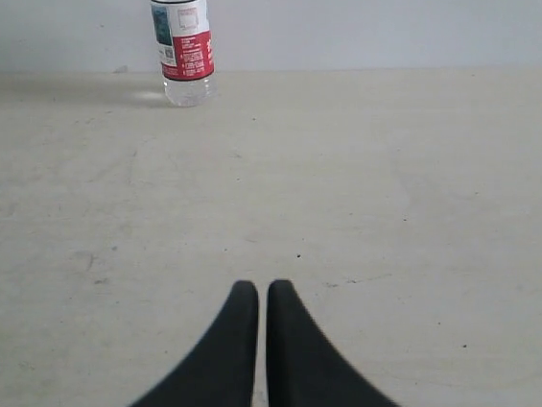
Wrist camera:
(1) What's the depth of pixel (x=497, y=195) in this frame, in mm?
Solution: Maybe 435 millimetres.
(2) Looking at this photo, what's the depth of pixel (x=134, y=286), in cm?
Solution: Its depth is about 35.5 centimetres.
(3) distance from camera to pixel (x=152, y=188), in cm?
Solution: The camera is 45.3 centimetres from pixel (x=152, y=188).
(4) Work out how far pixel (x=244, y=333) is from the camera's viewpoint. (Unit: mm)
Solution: Maybe 90 millimetres.
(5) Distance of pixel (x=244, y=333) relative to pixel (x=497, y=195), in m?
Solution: Around 0.406 metres, point to point.
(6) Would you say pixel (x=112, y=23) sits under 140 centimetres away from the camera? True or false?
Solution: True
